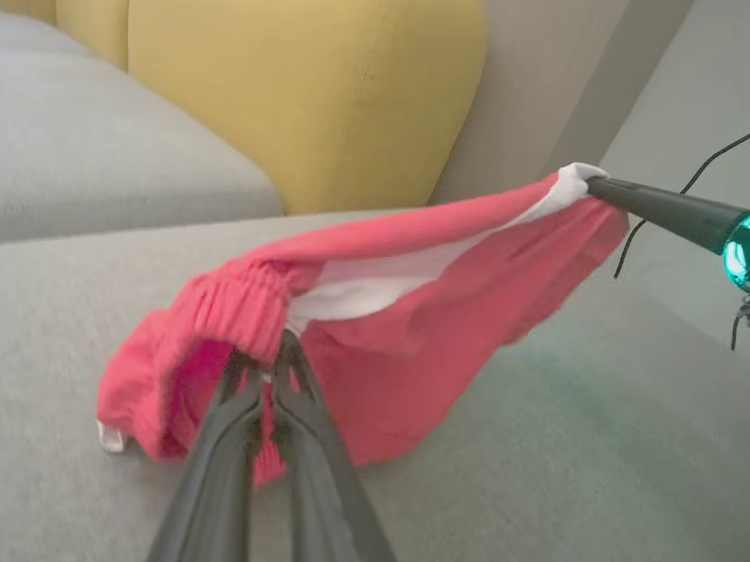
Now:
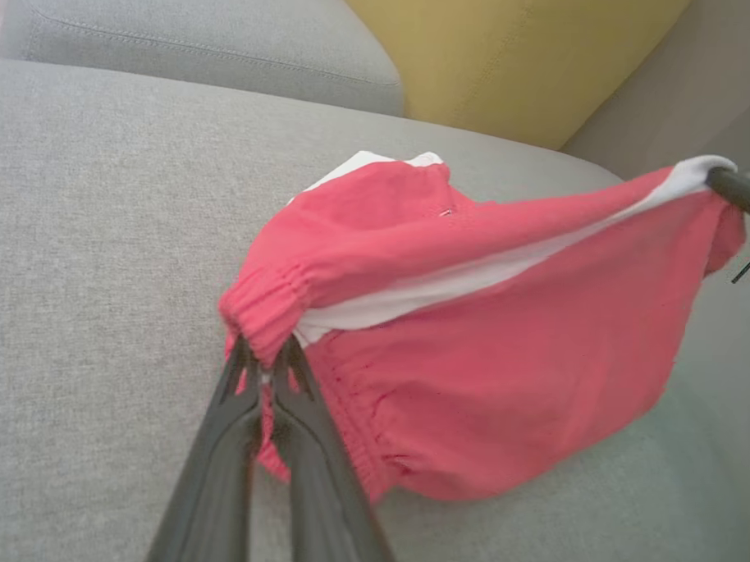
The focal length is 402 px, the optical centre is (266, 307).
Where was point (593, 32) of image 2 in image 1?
[415, 109]
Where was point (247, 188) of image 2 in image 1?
[110, 335]
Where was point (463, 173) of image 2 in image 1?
hidden
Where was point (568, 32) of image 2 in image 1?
[394, 114]
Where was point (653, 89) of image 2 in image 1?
[483, 138]
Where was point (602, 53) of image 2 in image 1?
[429, 122]
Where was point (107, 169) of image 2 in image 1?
out of view
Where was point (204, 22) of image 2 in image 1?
[73, 178]
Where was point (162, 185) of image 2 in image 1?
[14, 358]
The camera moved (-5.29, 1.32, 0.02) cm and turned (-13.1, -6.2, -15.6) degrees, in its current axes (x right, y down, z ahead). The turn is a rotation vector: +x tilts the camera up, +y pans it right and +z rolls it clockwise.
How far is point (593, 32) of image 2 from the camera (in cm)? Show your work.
Match in image 1: (415, 109)
Lens distortion: too large to triangulate
Depth ≈ 52.4 cm
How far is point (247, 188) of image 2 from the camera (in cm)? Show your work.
Match in image 1: (110, 335)
Lens distortion: small
Without the rotation = (110, 335) rotated by (13.1, 6.2, 15.6) degrees = (166, 207)
Shift in x = 166 − 247 = -81 px
Pixels from centre = 166 − 266 = -100 px
Depth = (focal length × move right − pixels from centre × move ahead) ÷ shift = (402 × (-5.29) − (-100) × 0.02) ÷ (-81) = (-2126.58 − (-2)) ÷ (-81) = -2124.58 ÷ (-81) = 26.2 cm
